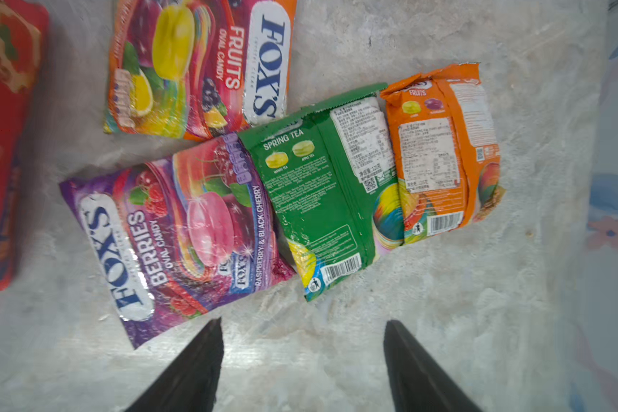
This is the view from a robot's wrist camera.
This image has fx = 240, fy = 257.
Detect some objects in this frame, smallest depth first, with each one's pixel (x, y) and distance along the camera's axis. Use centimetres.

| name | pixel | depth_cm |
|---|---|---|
| colorful fruit candy bag | [184, 235] | 18.4 |
| colorful fruit candy bag | [327, 168] | 20.8 |
| colorful fruit candy bag | [446, 150] | 21.7 |

